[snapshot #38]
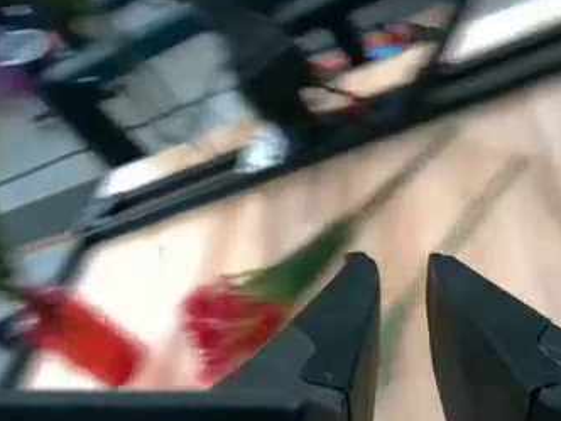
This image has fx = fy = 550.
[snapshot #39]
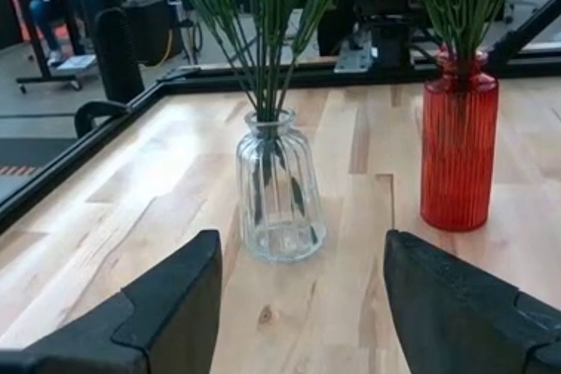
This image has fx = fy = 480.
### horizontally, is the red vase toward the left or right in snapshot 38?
Left

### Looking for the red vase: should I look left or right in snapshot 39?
Right

